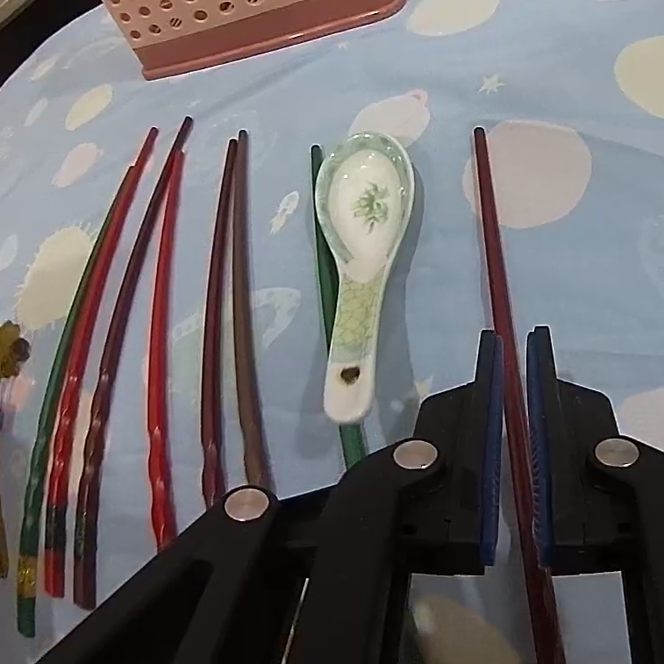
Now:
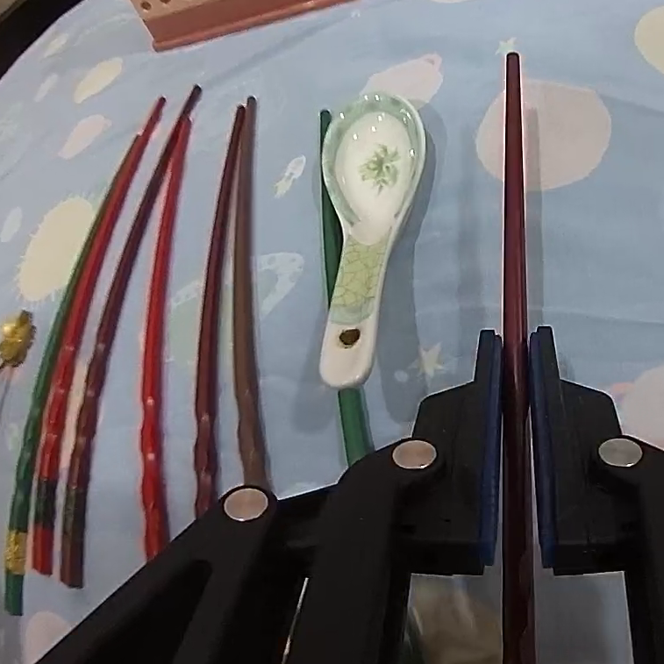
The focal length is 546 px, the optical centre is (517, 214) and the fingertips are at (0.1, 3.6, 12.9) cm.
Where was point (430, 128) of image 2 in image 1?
[418, 166]
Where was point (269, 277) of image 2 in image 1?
[268, 311]
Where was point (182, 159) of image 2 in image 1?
[176, 191]
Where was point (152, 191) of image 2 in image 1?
[148, 223]
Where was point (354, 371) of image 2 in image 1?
[356, 408]
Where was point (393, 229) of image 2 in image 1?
[386, 267]
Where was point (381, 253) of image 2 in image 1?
[376, 291]
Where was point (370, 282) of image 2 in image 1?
[367, 322]
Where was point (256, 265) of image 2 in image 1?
[255, 299]
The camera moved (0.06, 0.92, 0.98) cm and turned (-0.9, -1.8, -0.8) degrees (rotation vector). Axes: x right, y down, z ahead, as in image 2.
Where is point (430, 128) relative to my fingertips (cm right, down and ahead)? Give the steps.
Match in image 1: (418, 166)
Lens distortion: small
With the camera's turn undone = (418, 166) rotated by (0.9, 1.8, 0.8) degrees = (436, 156)
Parallax in y = 156 - 128 = 28 px
Pixels from centre = 156 - 214 = -58 px
Depth = (focal length * move down - pixels from centre * move ahead) / parallax = (546 * 0.92 - (-58) * 0.98) / 28 = (502.32 - (-56.84)) / 28 = 559.16 / 28 = 20.0 cm
Right of the camera = (x - centre x) * depth / focal length = (430 - 517) * 20.0 / 546 = -3.2 cm
Down from the camera = (y - centre y) * depth / focal length = (128 - 214) * 20.0 / 546 = -3.2 cm
From the fingertips = (right, down, depth) - fingertips = (-3.2, -3.2, 20.0) - (0.1, 3.6, 12.9) = (-3.3, -6.8, 7.1) cm
If I closed now, would that point be between the fingertips? no
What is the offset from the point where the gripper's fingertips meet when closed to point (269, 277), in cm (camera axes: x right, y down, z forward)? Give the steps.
Match in image 1: (268, 311)
Lens distortion: too large to triangulate
Estimated depth ≈ 17.2 cm
Right of the camera ≈ -8.5 cm
Down from the camera ≈ 2.1 cm
From the fingertips = (right, down, depth) - fingertips = (-8.5, 2.1, 17.2) - (0.1, 3.6, 12.9) = (-8.6, -1.5, 4.3) cm
If I closed now, would that point be between the fingertips? no
